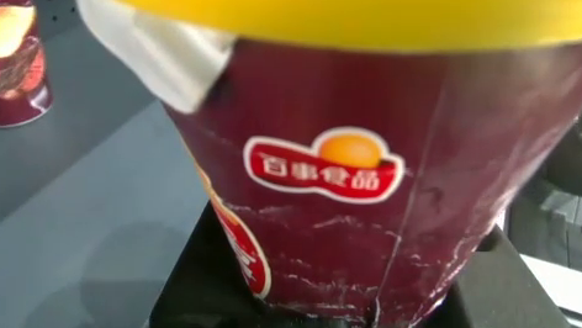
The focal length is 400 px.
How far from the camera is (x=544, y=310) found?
0.066m

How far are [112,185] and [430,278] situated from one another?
299 millimetres

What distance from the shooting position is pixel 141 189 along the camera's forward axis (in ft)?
1.050

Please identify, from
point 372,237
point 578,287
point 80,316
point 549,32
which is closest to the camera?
point 549,32

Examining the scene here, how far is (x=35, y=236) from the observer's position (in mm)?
273

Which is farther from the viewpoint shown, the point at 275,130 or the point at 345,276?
the point at 345,276

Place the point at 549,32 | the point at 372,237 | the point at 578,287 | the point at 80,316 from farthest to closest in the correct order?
the point at 578,287 > the point at 80,316 > the point at 372,237 > the point at 549,32

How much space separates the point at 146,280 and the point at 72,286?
0.043 meters

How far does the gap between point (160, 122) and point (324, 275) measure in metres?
0.344

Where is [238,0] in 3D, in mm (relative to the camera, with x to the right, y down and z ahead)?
(-4, -13, 32)

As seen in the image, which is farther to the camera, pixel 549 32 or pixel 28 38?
pixel 28 38

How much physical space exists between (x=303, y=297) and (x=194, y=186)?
278 millimetres

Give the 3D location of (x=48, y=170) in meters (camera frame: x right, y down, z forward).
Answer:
(-0.183, 0.005, 0.311)

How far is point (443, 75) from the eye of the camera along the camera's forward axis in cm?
3.4

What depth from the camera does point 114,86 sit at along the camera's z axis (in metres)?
0.395

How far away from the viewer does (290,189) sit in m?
0.047

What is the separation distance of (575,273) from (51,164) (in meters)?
0.517

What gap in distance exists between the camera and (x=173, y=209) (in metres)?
0.313

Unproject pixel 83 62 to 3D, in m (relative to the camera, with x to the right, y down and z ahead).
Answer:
(-0.208, -0.102, 0.409)

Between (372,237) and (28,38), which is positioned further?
(28,38)

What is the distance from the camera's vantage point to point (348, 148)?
1.60 inches

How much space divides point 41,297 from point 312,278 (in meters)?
0.248

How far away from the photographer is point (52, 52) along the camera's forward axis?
40.7cm
